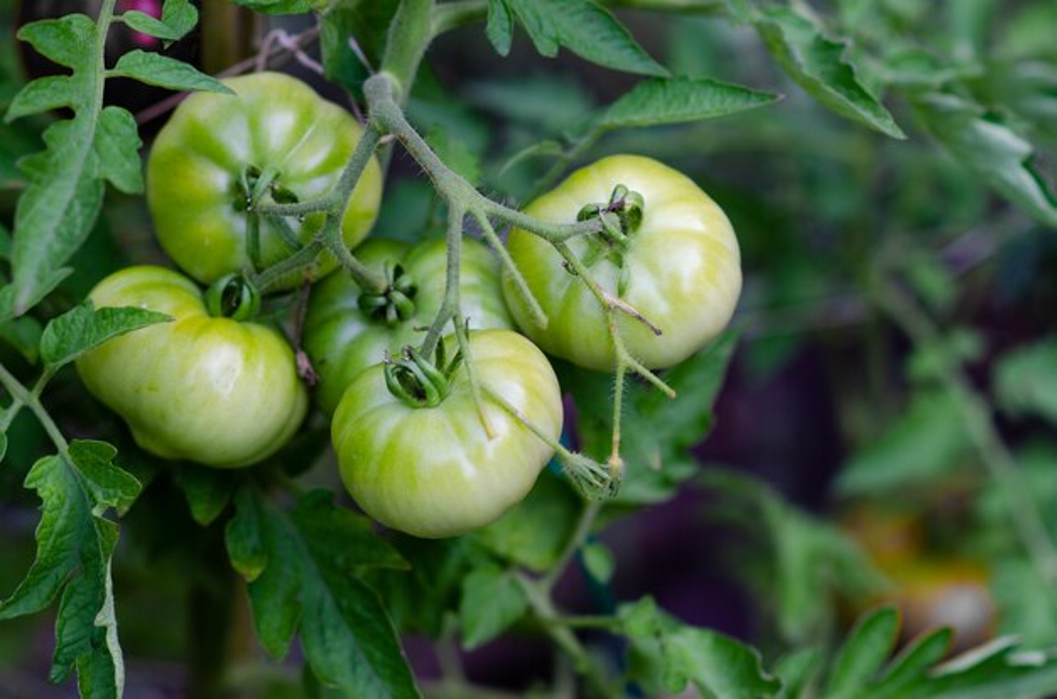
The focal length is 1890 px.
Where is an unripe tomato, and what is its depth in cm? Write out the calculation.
Location: (249, 166)
Endpoints: (151, 211), (362, 132)
Size in the image = √((362 - 151)² + (211 - 132)²) = 225 px
Physical size ≈ 6.9 cm
Depth = focal length · physical size / size in the image = 1890 · 6.9 / 225 = 58.0 cm
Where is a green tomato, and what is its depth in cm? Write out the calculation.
Location: (635, 274)
Endpoints: (505, 292), (737, 247)
Size in the image = √((737 - 505)² + (292 - 247)²) = 236 px
Physical size ≈ 7.0 cm
Depth = focal length · physical size / size in the image = 1890 · 7.0 / 236 = 56.1 cm
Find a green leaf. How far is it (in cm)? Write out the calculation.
Location: (58, 167)
Endpoints: (21, 313), (78, 16)
Size in the image = √((78 - 21)² + (313 - 16)²) = 302 px
Physical size ≈ 8.1 cm
Depth = focal length · physical size / size in the image = 1890 · 8.1 / 302 = 50.7 cm
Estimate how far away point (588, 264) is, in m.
0.56
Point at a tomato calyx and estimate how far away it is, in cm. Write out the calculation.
Location: (421, 377)
Endpoints: (385, 382), (456, 370)
Size in the image = √((456 - 385)² + (382 - 370)²) = 72 px
Physical size ≈ 2.0 cm
Depth = focal length · physical size / size in the image = 1890 · 2.0 / 72 = 52.5 cm
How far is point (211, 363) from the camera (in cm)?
55.4
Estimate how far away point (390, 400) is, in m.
0.55
